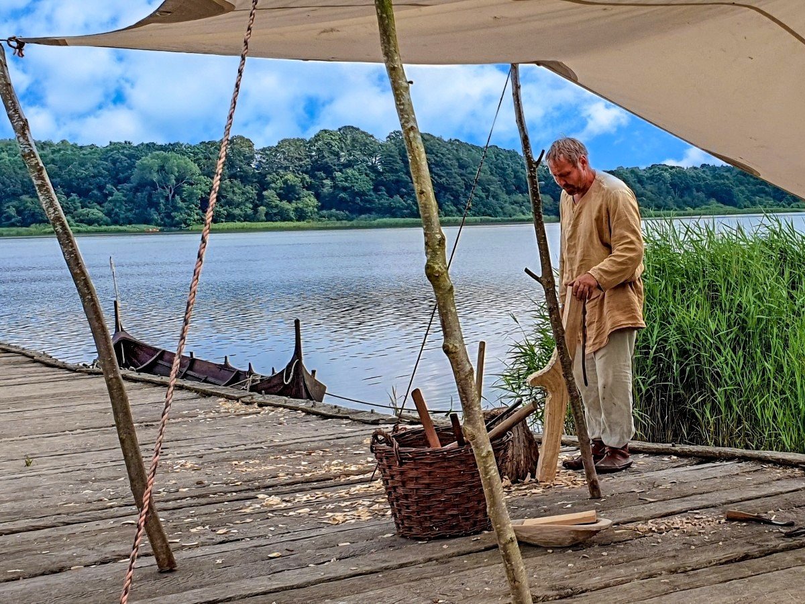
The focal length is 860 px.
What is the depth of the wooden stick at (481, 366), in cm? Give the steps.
Edges: (483, 340), (478, 399)
Real span across the view: about 22.9 cm
Apparent span = sqrt((483 - 478)^2 + (399 - 340)^2) = 59 px
Depth = focal length * real span / apparent span = 860 * 22.9 / 59 = 333.8 cm
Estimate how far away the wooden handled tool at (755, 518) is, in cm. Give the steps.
Edges: (725, 514), (794, 522)
Real span across the view: about 25.3 cm
Apparent span = sqrt((794 - 725)^2 + (522 - 514)^2) = 69 px
Depth = focal length * real span / apparent span = 860 * 25.3 / 69 = 315.3 cm
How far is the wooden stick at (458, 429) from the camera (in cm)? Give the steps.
Edges: (452, 412), (462, 446)
Real span across the view: about 13.1 cm
Apparent span = sqrt((462 - 452)^2 + (446 - 412)^2) = 35 px
Depth = focal length * real span / apparent span = 860 * 13.1 / 35 = 321.9 cm
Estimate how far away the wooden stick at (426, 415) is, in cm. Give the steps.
Edges: (414, 389), (436, 448)
Real span across the view: about 23.5 cm
Apparent span = sqrt((436 - 414)^2 + (448 - 389)^2) = 63 px
Depth = focal length * real span / apparent span = 860 * 23.5 / 63 = 320.8 cm
